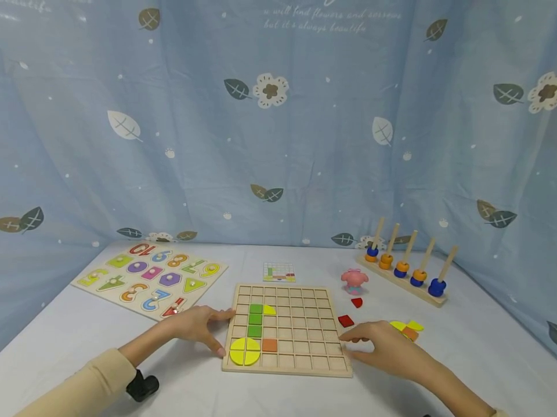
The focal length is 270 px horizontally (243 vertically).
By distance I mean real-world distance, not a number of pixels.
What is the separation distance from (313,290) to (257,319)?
15.9 cm

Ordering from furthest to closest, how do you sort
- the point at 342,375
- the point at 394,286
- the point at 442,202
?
the point at 442,202 > the point at 394,286 > the point at 342,375

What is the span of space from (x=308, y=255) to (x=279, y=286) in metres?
0.172

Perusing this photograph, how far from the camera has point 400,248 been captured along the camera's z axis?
32.36 inches

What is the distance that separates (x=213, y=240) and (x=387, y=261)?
0.486 metres

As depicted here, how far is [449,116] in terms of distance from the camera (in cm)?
67.5

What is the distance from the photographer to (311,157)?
68.7cm

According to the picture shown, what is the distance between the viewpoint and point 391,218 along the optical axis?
0.792 metres

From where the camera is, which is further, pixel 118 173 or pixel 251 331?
pixel 118 173

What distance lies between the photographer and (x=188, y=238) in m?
0.781

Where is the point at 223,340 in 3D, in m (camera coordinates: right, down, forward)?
(-0.103, 0.271, 0.491)

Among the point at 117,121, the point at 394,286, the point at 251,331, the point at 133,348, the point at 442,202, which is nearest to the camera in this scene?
the point at 133,348

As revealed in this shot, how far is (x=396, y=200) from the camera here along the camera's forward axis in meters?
0.769

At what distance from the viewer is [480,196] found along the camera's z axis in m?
0.665

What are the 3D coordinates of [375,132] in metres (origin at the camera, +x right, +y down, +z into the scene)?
(0.232, -0.204, 0.664)

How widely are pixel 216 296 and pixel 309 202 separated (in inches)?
14.29

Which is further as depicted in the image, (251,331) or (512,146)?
(512,146)

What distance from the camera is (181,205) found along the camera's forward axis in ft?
2.340

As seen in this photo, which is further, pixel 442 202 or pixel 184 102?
pixel 442 202

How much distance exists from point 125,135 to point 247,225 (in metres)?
0.400

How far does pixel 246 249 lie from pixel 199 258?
0.140 meters

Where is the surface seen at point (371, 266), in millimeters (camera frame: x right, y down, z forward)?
(246, 170, 732)

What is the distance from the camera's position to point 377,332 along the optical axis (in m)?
0.425
